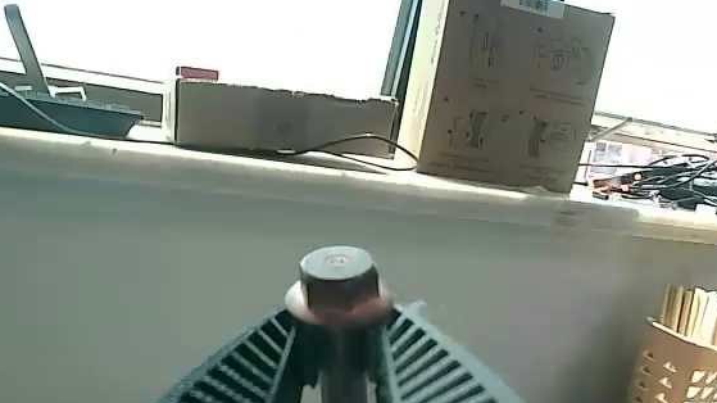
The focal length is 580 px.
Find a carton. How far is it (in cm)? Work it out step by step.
Pixel: (506, 67)
Opposite edges: (412, 67), (593, 110)
Size in pixels = √((593 - 412)² + (110 - 67)²) = 186 px
Actual size ≈ 20.1 cm
Distance from the camera = focal length × actual size / size in pixels = 580 × 20.1 / 186 = 62.7 cm
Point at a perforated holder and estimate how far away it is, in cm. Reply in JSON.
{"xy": [685, 383], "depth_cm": 53.3}
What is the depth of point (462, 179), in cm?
57.8
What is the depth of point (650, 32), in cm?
108.2
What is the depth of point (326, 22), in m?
0.867
